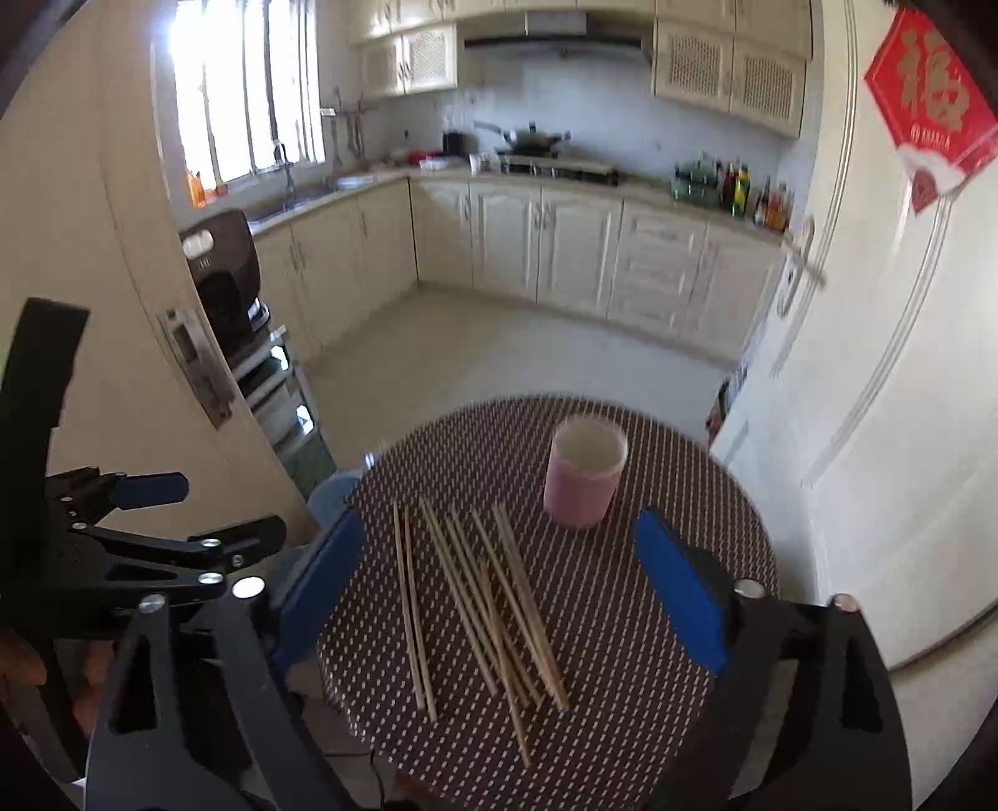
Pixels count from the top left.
Tell me how wide the pink cup is.
Options: 133 mm | 38 mm | 71 mm | 21 mm
71 mm
longest dimension the pink cup
Options: 777 mm | 230 mm | 422 mm | 125 mm
125 mm
What's the 3D distance the thin chopstick near <410, 567> to the pink cup near <587, 488>?
Options: 213 mm | 98 mm | 144 mm
213 mm
